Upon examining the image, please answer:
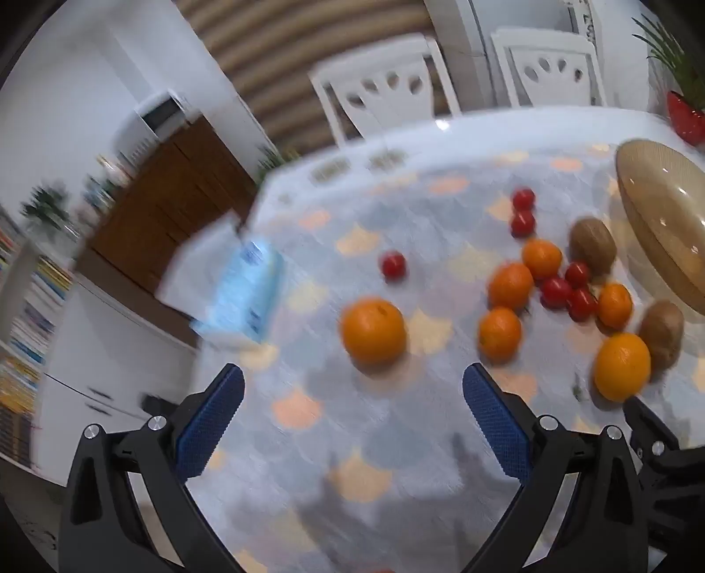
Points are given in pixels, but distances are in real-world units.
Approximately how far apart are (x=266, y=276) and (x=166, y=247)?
3.474ft

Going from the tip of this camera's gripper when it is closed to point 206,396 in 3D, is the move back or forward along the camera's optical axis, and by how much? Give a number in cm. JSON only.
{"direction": "back", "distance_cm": 5.0}

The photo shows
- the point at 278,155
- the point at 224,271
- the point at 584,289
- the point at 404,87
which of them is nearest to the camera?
the point at 584,289

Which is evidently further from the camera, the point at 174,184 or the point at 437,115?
the point at 437,115

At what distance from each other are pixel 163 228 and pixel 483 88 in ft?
5.02

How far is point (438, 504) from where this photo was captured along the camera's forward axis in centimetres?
15.9

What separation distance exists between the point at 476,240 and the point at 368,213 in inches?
5.82

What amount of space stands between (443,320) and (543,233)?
15.5 centimetres

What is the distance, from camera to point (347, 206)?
0.38 metres

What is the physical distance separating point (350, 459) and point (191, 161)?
1597mm

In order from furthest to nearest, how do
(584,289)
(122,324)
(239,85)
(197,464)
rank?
(239,85), (122,324), (584,289), (197,464)

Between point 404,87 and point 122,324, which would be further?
point 122,324

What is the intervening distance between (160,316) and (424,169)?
4.476ft

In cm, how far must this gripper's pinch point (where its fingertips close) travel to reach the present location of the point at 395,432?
12.1

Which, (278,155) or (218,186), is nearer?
(218,186)

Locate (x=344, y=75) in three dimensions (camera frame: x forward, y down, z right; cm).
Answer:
(57.0, -58.7, -2.3)

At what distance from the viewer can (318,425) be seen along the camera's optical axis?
0.24 metres

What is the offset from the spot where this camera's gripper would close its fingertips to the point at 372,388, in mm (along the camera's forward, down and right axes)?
(107, 55, 18)

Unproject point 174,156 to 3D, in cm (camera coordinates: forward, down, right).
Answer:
(108.1, -71.2, -94.2)

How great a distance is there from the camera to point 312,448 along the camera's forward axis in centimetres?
22.5

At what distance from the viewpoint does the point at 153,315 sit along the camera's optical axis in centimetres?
112.8

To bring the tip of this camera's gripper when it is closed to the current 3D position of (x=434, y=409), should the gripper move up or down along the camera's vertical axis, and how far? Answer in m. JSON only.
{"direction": "down", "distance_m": 0.065}

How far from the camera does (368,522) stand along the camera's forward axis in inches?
6.64

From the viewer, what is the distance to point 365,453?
206mm

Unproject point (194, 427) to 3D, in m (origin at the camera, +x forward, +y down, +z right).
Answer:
(0.067, 0.043, -0.049)

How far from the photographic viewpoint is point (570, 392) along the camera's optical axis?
0.16 metres

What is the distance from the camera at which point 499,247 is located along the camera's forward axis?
25.8cm
